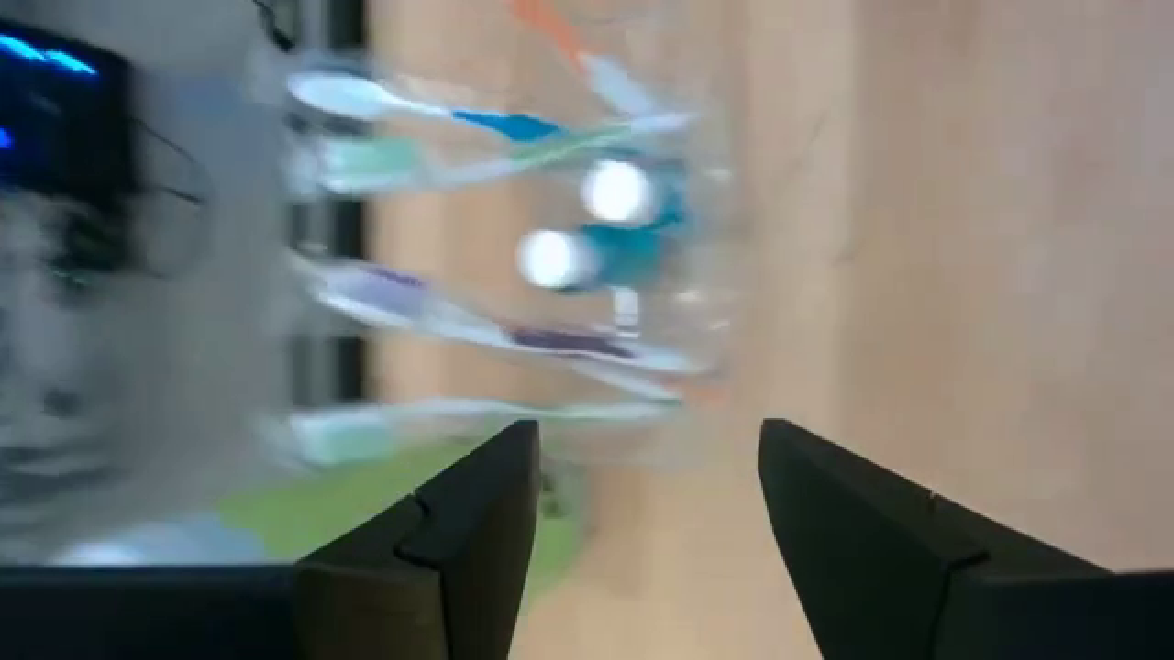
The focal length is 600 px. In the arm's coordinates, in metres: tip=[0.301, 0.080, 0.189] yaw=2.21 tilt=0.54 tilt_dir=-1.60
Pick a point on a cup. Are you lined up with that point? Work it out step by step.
Cup: pixel (587, 241)
Where the gripper would land: (787, 368)
Gap right in the picture ≈ -0.061 m
Gap up in the picture ≈ 0.053 m
Picture right, in the arm's axes = (cos(yaw), sin(yaw)) = (cos(2.21), sin(2.21)) = (-0.597, 0.803)
Picture up, in the arm's axes = (-sin(yaw), cos(yaw)) = (-0.803, -0.597)
Move = gap right × picture right + gap up × picture up = -0.061 × (-0.597, 0.803) + 0.053 × (-0.803, -0.597) = (-0.006, -0.081) m
Goal = tip + move = (0.301, 0.080) + (-0.006, -0.081) = (0.295, -0.001) m
Length of the move = √((-0.006)² + (-0.081)²) = 0.081 m
Lined up (within 0.02 m)? 0.081 ≥ 0.02, so no
